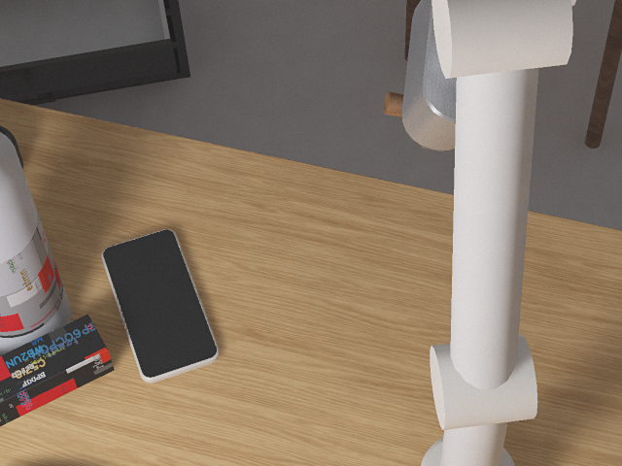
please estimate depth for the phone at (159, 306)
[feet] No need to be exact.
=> About 4 feet from the camera.
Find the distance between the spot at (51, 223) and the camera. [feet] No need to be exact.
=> The camera is 4 feet from the spot at (51, 223).
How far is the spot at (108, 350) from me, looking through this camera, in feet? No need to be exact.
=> It's 4 feet away.
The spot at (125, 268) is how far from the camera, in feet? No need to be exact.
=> 4 feet, roughly.
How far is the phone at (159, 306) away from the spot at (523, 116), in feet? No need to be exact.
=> It comes to 2 feet.
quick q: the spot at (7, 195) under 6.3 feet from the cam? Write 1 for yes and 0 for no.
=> 1
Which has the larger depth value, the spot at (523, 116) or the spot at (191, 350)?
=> The spot at (191, 350) is further away.
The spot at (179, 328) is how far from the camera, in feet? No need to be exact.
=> The spot at (179, 328) sits about 4 feet away.
